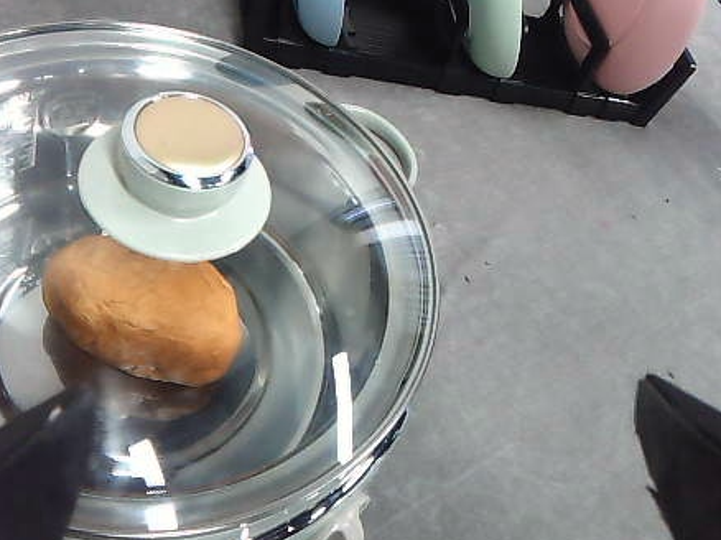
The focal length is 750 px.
> Taking the top-left corner as the origin, which would have the maximum y pixel coordinate, the potato or the lid knob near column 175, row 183?
The potato
> If the camera turned away from the lid knob by mistake, from which edge of the view would the lid knob leave, left or right?
Left
> Should a planner that only sees the left half of the picture be able to grasp the lid knob?
Yes
